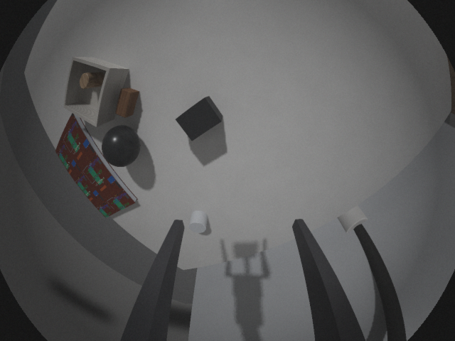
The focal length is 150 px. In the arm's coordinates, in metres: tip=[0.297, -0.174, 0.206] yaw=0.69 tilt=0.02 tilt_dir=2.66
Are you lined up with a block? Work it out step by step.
Block: pixel (200, 118)
Going straight down, the gripper lands at: (235, 151)
Offset right in the image ~ -0.045 m
Offset up in the image ~ 0.062 m
Image right, in the arm's axes = (cos(yaw), sin(yaw)) = (cos(0.69), sin(0.69)) = (0.771, 0.637)
Image up, in the arm's axes = (-sin(yaw), cos(yaw)) = (-0.637, 0.771)
Move = offset right * image right + offset up * image up = -0.045 * (0.771, 0.637) + 0.062 * (-0.637, 0.771) = (-0.074, 0.019) m
New position = tip + move = (0.297, -0.174) + (-0.074, 0.019) = (0.223, -0.155) m
Length of the move = sqrt((-0.074)**2 + 0.019**2) = 0.076 m
Lined up (within 0.02 m)? 0.076 >= 0.02, so no
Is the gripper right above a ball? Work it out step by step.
Ball: pixel (121, 145)
Going straight down, the gripper lands at: (235, 151)
Offset right in the image ~ -0.159 m
Offset up in the image ~ 0.037 m
Image right, in the arm's axes = (cos(yaw), sin(yaw)) = (cos(0.69), sin(0.69)) = (0.771, 0.637)
Image up, in the arm's axes = (-sin(yaw), cos(yaw)) = (-0.637, 0.771)
Move = offset right * image right + offset up * image up = -0.159 * (0.771, 0.637) + 0.037 * (-0.637, 0.771) = (-0.146, -0.073) m
New position = tip + move = (0.297, -0.174) + (-0.146, -0.073) = (0.151, -0.247) m
Length of the move = sqrt((-0.146)**2 + (-0.073)**2) = 0.163 m
Lined up (within 0.02 m)? 0.163 >= 0.02, so no
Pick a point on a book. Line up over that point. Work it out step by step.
Book: pixel (92, 169)
Going straight down, the gripper lands at: (235, 151)
Offset right in the image ~ -0.312 m
Offset up in the image ~ -0.028 m
Image right, in the arm's axes = (cos(yaw), sin(yaw)) = (cos(0.69), sin(0.69)) = (0.771, 0.637)
Image up, in the arm's axes = (-sin(yaw), cos(yaw)) = (-0.637, 0.771)
Move = offset right * image right + offset up * image up = -0.312 * (0.771, 0.637) + (-0.028) * (-0.637, 0.771) = (-0.223, -0.220) m
New position = tip + move = (0.297, -0.174) + (-0.223, -0.220) = (0.074, -0.394) m
Length of the move = sqrt((-0.223)**2 + (-0.220)**2) = 0.313 m
Lined up before moving (within 0.02 m)? 0.313 >= 0.02, so no
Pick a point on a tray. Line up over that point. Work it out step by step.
Tray: pixel (89, 96)
Going straight down, the gripper lands at: (235, 151)
Offset right in the image ~ -0.269 m
Offset up in the image ~ 0.122 m
Image right, in the arm's axes = (cos(yaw), sin(yaw)) = (cos(0.69), sin(0.69)) = (0.771, 0.637)
Image up, in the arm's axes = (-sin(yaw), cos(yaw)) = (-0.637, 0.771)
Move = offset right * image right + offset up * image up = -0.269 * (0.771, 0.637) + 0.122 * (-0.637, 0.771) = (-0.285, -0.077) m
New position = tip + move = (0.297, -0.174) + (-0.285, -0.077) = (0.012, -0.251) m
Length of the move = sqrt((-0.285)**2 + (-0.077)**2) = 0.295 m
Lined up before moving (within 0.02 m)? 0.295 >= 0.02, so no
